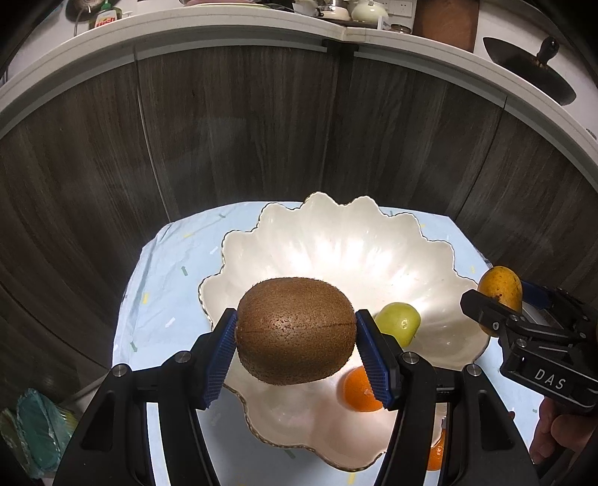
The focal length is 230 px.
**Question:** Pick the farther one: the surface at column 299, row 319 or the surface at column 378, row 170.
**Answer:** the surface at column 378, row 170

**Question:** Checking: how far is the surface at column 302, row 261 from my camera right now, in centimeters?
**Answer:** 27.3 centimeters

**Question:** closer to camera: the surface at column 482, row 352 or the surface at column 366, row 69?
**Answer:** the surface at column 482, row 352

